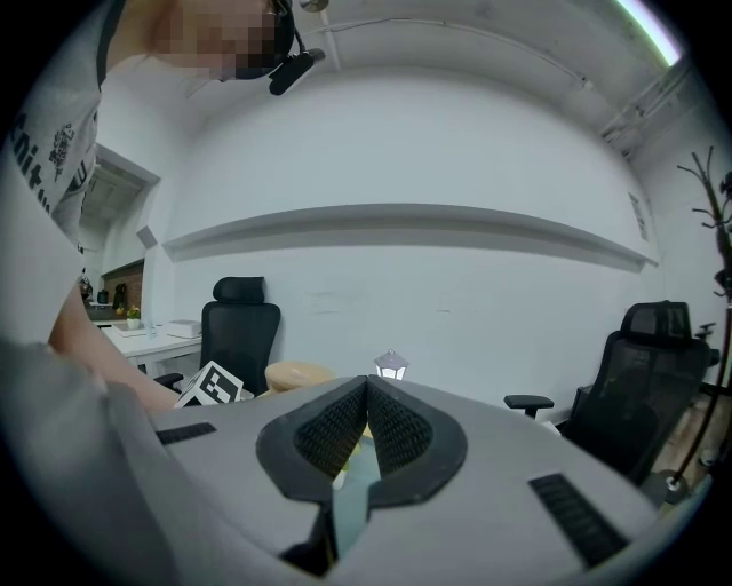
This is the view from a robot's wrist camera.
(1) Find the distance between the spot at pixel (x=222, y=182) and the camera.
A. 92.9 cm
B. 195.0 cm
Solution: A
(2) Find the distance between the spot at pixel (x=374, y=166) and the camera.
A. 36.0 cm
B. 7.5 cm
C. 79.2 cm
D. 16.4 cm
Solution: C
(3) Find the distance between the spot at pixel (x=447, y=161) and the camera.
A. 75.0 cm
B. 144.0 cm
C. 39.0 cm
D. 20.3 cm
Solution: A
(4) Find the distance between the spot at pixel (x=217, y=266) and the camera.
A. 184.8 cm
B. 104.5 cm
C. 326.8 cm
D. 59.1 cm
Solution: B
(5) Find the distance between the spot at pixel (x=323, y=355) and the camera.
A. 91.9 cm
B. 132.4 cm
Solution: A
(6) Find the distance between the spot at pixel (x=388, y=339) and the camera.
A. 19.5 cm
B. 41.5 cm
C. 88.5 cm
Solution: C
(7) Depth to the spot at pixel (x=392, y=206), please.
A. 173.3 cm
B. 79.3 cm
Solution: B
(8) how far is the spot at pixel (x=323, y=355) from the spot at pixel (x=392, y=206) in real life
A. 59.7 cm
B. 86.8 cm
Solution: B
